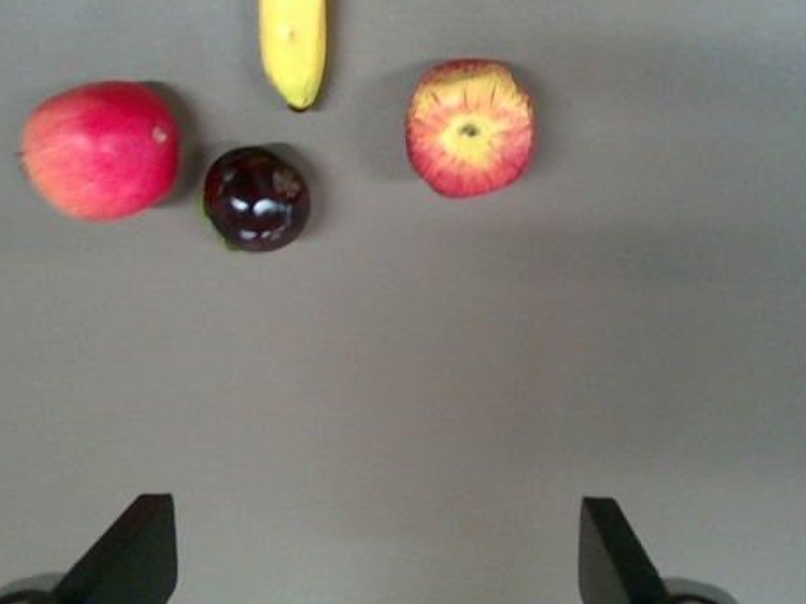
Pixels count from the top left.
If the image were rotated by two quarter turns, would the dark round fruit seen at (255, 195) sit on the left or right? right
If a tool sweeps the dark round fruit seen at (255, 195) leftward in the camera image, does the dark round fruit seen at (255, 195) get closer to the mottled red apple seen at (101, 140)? yes
